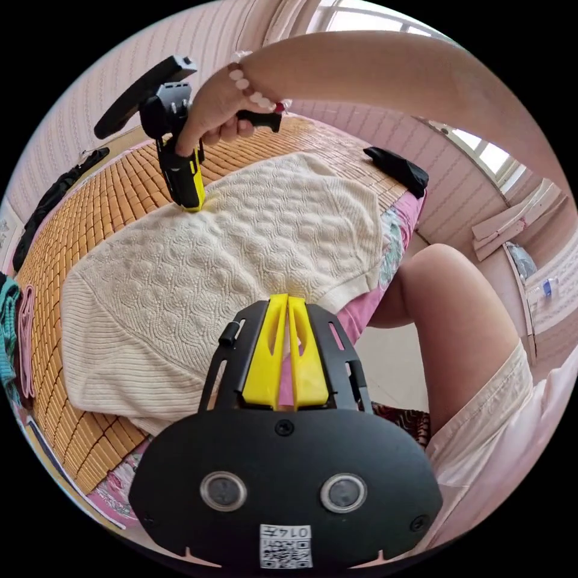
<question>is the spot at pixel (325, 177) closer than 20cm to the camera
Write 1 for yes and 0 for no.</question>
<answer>0</answer>
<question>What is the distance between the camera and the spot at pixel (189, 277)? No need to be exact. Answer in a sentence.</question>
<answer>The depth of the spot at pixel (189, 277) is 22cm.</answer>
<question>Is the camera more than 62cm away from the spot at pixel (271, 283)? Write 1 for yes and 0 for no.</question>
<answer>0</answer>
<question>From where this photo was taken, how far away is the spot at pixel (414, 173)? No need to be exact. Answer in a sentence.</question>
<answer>The z-distance from the camera to the spot at pixel (414, 173) is 58cm.</answer>
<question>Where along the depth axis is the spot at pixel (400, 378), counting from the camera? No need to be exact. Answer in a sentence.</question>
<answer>The depth of the spot at pixel (400, 378) is 101cm.</answer>
